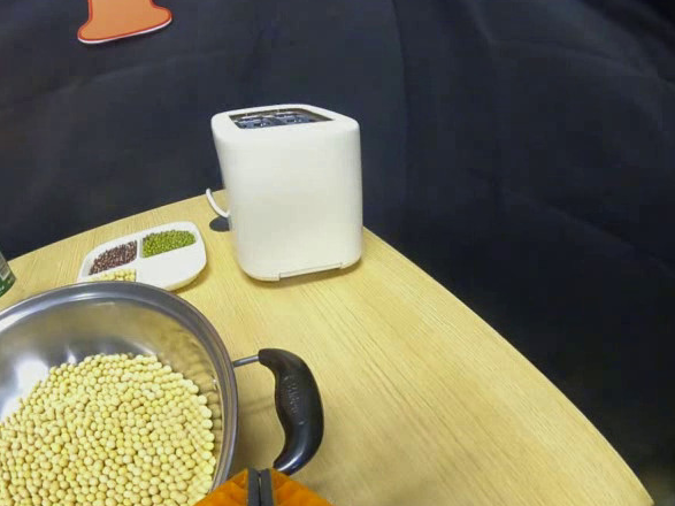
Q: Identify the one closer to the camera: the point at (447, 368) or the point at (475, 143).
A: The point at (447, 368)
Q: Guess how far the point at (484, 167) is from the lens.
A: Approximately 24in
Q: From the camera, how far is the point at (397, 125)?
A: Approximately 29in
